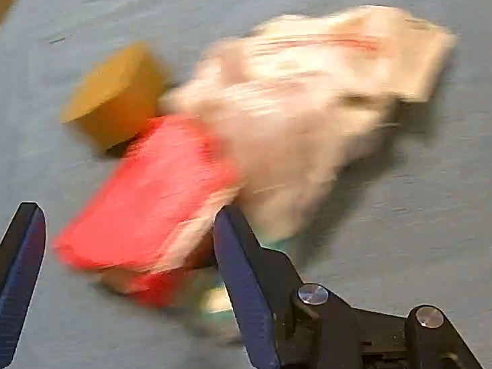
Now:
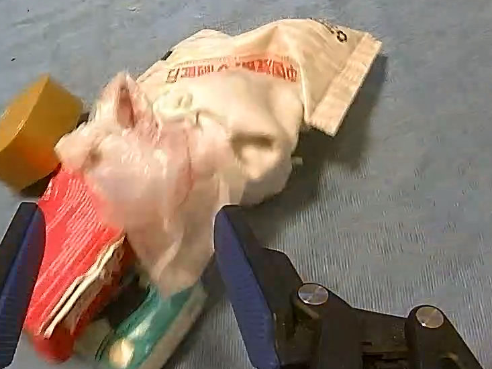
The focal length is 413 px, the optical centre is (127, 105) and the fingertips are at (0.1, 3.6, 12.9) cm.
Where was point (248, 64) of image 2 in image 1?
[336, 42]
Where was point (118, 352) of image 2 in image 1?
[213, 299]
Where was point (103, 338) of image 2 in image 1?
[199, 287]
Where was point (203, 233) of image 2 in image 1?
[298, 189]
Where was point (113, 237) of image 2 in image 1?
[216, 190]
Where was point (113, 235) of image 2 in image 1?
[217, 188]
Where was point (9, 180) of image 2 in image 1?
[96, 138]
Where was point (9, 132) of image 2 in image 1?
[103, 91]
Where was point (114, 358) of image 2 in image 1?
[210, 305]
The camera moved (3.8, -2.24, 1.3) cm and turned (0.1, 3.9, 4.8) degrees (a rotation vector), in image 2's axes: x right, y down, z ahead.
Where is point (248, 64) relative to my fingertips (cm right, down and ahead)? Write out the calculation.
In image 1: (336, 42)
Lens distortion: too large to triangulate
Estimated depth ≈ 17.9 cm
Right of the camera ≈ 5.4 cm
Down from the camera ≈ -1.8 cm
From the fingertips = (right, down, depth) − fingertips = (5.4, -1.8, 17.9) − (0.1, 3.6, 12.9) = (5.3, -5.4, 5.0) cm
Between the fingers? no
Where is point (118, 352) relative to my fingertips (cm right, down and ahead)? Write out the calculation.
In image 1: (213, 299)
Lens distortion: too large to triangulate
Estimated depth ≈ 14.4 cm
Right of the camera ≈ -0.4 cm
Down from the camera ≈ 9.9 cm
From the fingertips = (right, down, depth) − fingertips = (-0.4, 9.9, 14.4) − (0.1, 3.6, 12.9) = (-0.5, 6.3, 1.5) cm
Between the fingers? no
